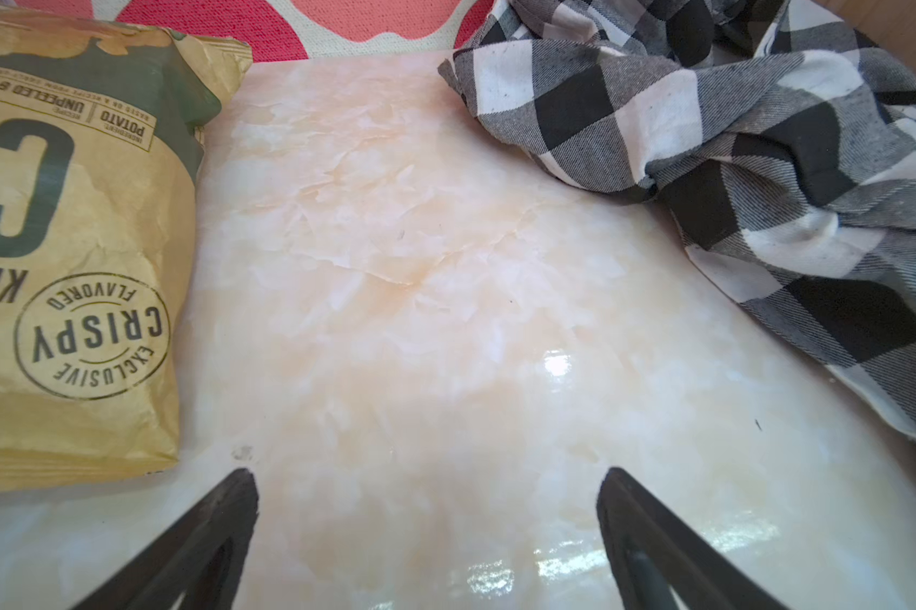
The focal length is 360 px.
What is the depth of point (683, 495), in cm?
13.9
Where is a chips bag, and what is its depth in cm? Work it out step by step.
Position in the image: (64, 108)
Opposite edges: (84, 20), (84, 481)
Apparent size = 481 - 20 = 461 px
Real size ≈ 20.9 cm
Distance from the camera = focal length * real size / apparent size = 360 * 20.9 / 461 = 16.3 cm
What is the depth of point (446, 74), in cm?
26.0
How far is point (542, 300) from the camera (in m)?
0.189
